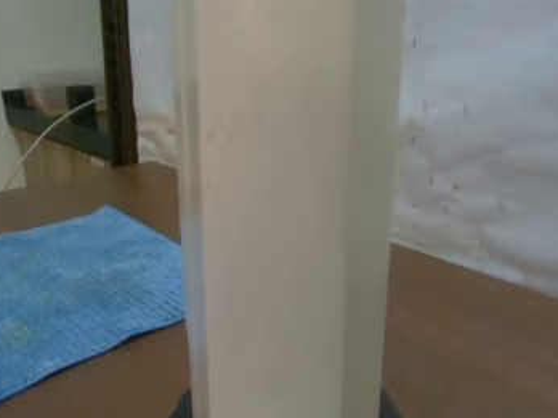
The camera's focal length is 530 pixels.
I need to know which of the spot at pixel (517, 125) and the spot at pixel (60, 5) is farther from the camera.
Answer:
spot at pixel (60, 5)
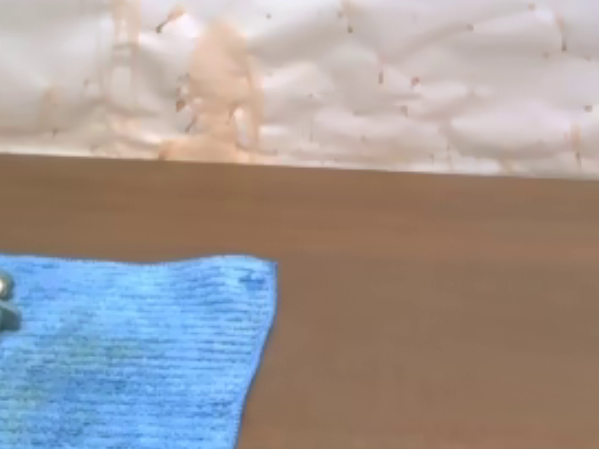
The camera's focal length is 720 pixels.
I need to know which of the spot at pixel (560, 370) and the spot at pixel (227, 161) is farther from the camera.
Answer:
spot at pixel (227, 161)
